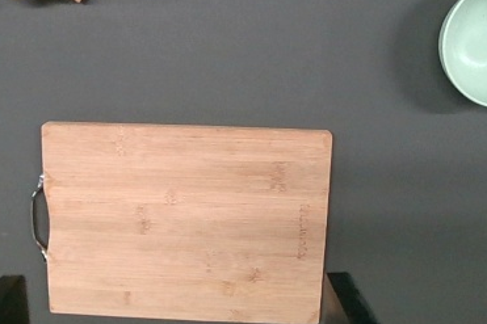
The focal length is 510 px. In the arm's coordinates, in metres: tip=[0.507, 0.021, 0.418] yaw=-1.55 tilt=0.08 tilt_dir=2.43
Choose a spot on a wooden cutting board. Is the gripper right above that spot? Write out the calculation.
Wooden cutting board: pixel (196, 223)
Going straight down, the gripper lands at: (222, 113)
Error right in the picture ≈ -0.032 m
Error up in the picture ≈ -0.129 m
Picture right, in the arm's axes = (cos(yaw), sin(yaw)) = (cos(-1.55), sin(-1.55)) = (0.021, -1.000)
Picture up, in the arm's axes = (-sin(yaw), cos(yaw)) = (1.000, 0.021)
Move = error right · picture right + error up · picture up = -0.032 · (0.021, -1.000) + (-0.129) · (1.000, 0.021) = (-0.130, 0.029) m
New position = tip + move = (0.507, 0.021) + (-0.130, 0.029) = (0.377, 0.050) m
Distance to move = √((-0.130)² + 0.029²) = 0.133 m
Lined up (within 0.02 m)? 0.133 ≥ 0.02, so no
